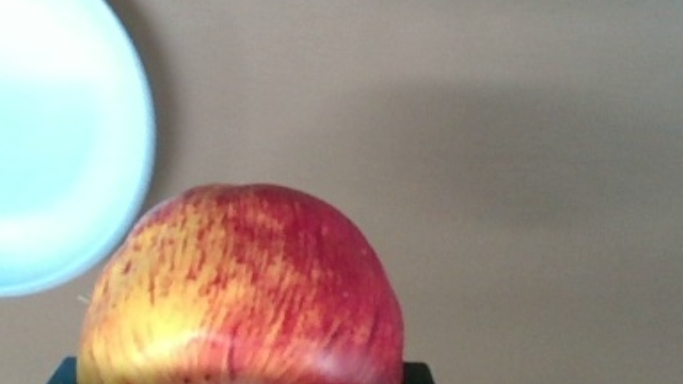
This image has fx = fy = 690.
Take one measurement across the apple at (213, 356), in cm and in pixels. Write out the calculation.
Real size ≈ 6.3 cm
Opposite edges: (79, 356), (401, 356)
Size in pixels = 401 − 79 = 322 px
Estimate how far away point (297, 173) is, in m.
0.366
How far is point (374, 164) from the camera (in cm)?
36.2
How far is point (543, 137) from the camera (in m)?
0.352
